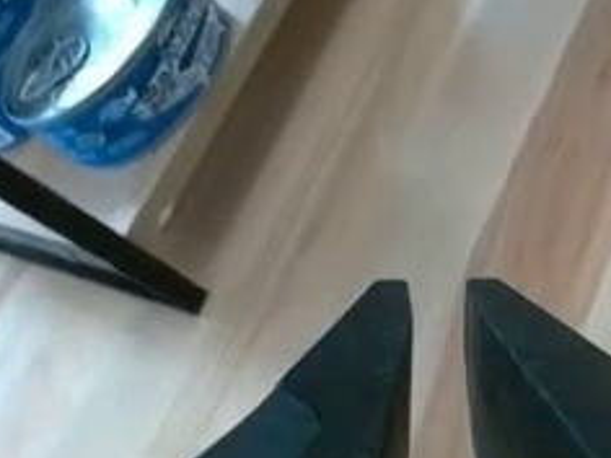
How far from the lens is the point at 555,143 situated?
26.1cm

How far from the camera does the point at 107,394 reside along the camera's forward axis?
12.76 inches

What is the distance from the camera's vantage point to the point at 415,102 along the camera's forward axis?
0.308 metres

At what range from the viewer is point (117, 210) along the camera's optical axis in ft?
0.973

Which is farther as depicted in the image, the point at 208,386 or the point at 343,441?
the point at 208,386

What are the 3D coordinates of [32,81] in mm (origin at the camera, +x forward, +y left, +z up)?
(317, 101, 55)

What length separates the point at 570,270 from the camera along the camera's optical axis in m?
0.236

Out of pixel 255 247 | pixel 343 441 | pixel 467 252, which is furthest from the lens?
pixel 255 247

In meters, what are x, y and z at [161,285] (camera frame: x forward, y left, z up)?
(0.303, 0.050, -0.020)

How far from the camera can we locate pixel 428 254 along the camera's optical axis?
0.270 metres

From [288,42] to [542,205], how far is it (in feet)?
0.536

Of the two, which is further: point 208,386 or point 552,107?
point 208,386

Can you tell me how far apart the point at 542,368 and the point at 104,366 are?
0.277m

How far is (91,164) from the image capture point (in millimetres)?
314

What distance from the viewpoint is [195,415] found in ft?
0.962

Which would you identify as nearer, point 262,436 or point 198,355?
point 262,436

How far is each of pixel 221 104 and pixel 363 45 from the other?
73 millimetres

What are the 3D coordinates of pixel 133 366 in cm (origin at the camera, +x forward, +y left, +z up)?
(32.5, 6.4, -5.1)

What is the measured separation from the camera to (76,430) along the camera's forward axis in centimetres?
32.5

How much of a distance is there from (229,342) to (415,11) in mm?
150

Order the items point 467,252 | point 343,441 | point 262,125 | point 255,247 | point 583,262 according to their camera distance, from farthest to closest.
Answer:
point 262,125 → point 255,247 → point 467,252 → point 583,262 → point 343,441

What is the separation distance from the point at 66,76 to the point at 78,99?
0.072 feet

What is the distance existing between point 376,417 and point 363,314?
0.025 meters
